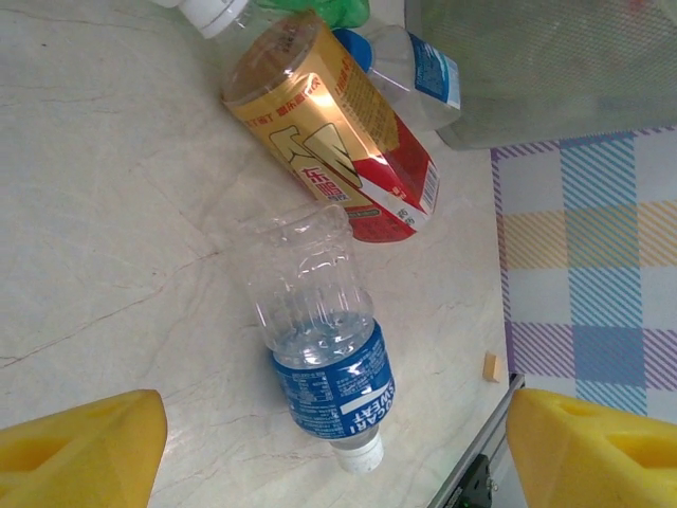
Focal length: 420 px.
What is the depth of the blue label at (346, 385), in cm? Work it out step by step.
Actual span: about 5.7 cm
Edge pixels: (290, 405), (389, 371)
Span in pixels = sqrt((389 - 290)^2 + (405 - 371)^2) = 105 px
Depth = focal length * actual span / span in pixels = 420 * 5.7 / 105 = 22.8 cm
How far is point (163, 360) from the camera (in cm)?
19.5
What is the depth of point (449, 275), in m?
0.454
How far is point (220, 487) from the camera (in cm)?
21.7
